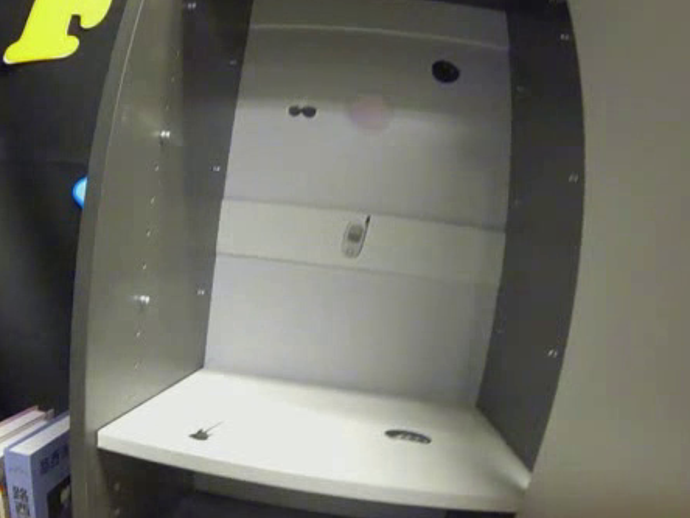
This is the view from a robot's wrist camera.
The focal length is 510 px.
point column 24, row 11 farther than point column 233, row 154 by ... 0.16m
farther from viewpoint point column 630, row 377 vs the tall dark grey cabinet at column 134, row 262 ... the tall dark grey cabinet at column 134, row 262
farther from viewpoint the white shelf at column 320, row 441 vs point column 554, row 140 ... point column 554, row 140
straight-line distance the tall dark grey cabinet at column 134, row 262 to the white shelf at column 320, row 441 ... 0.22m
